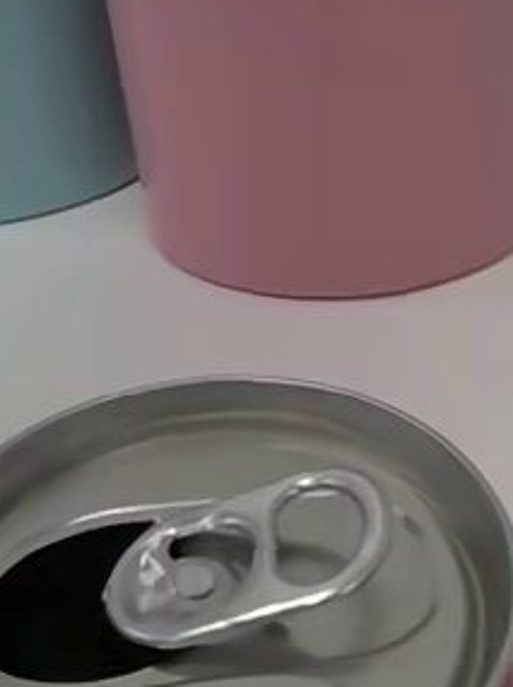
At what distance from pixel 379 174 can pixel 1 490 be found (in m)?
0.218

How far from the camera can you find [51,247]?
1.200ft

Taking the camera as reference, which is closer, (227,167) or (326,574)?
(326,574)

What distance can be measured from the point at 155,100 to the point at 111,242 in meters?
0.073

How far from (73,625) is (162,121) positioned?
25.0cm

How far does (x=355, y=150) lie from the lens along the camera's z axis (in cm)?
28.5

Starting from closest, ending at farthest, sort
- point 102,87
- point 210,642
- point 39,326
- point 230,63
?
point 210,642, point 230,63, point 39,326, point 102,87

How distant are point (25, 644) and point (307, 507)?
0.027 m

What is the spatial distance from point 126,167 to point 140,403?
318 millimetres

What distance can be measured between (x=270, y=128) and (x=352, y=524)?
0.218m

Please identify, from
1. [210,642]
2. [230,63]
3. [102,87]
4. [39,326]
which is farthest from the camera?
[102,87]

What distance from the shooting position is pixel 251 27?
270 millimetres

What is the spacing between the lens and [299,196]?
0.294 m

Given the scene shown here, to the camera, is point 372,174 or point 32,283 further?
point 32,283

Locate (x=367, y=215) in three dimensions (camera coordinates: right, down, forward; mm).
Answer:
(34, -39, 295)

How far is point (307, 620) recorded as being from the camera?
7.4 centimetres

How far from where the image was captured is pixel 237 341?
29.4cm

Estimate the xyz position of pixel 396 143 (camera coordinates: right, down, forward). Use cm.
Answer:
(4.1, -5.8, 28.4)

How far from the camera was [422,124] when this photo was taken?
0.283 m

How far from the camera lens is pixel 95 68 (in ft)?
1.226

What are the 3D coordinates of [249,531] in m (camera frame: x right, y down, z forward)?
(-0.001, 0.016, 0.081)

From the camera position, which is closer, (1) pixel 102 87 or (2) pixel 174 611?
(2) pixel 174 611

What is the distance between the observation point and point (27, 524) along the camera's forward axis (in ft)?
0.286
